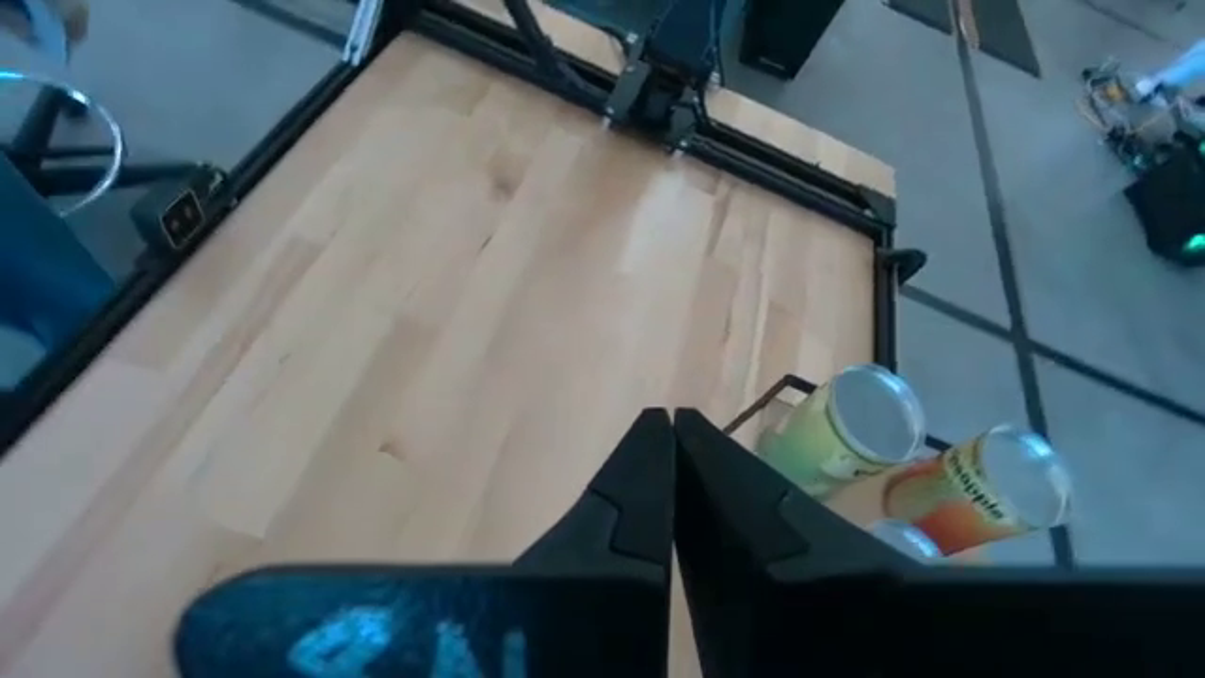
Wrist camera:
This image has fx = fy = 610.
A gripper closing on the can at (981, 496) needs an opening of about 6.5 centimeters.
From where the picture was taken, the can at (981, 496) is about 39.1 centimeters away.
